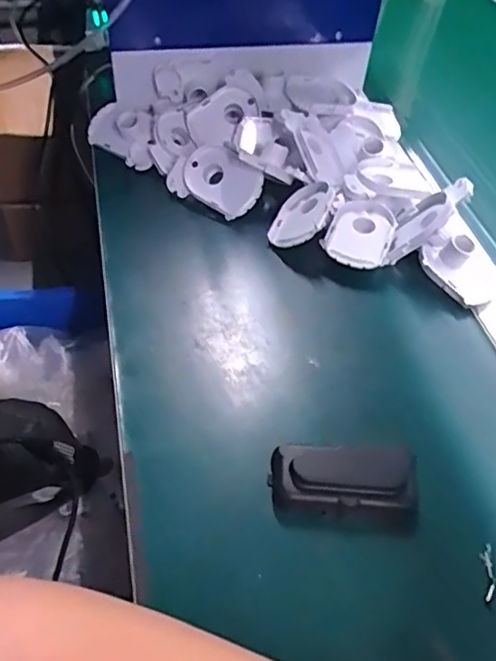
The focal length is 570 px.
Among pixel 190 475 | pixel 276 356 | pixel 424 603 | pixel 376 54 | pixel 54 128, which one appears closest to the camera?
pixel 424 603

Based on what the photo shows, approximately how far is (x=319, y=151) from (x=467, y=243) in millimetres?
191

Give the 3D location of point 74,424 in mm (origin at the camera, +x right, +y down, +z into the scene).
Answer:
(-201, 109, 665)

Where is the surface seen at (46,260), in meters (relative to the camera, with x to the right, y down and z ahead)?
(-0.537, -0.186, 1.533)

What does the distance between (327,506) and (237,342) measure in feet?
0.556

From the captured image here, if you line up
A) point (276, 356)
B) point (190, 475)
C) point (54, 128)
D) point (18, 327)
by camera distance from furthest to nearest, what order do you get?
point (54, 128)
point (18, 327)
point (276, 356)
point (190, 475)

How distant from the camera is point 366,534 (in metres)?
0.404

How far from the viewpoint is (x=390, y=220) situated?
580 millimetres

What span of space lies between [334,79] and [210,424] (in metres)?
0.481

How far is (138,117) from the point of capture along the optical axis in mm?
648

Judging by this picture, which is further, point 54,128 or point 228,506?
point 54,128

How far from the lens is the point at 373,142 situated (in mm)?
632

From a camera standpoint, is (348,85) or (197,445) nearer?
(197,445)

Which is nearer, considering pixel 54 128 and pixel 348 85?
pixel 348 85

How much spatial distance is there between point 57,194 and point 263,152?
826 millimetres

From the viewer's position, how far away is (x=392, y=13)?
124.5cm

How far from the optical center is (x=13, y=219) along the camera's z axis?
4.657ft

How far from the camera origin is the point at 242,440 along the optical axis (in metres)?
0.453

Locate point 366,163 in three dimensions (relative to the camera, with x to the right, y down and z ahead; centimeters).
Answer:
(12.8, -18.2, 62.3)

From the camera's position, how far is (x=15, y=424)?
1.968ft

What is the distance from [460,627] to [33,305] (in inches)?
23.36

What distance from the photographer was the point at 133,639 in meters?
0.277

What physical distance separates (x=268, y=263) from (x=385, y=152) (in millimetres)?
193
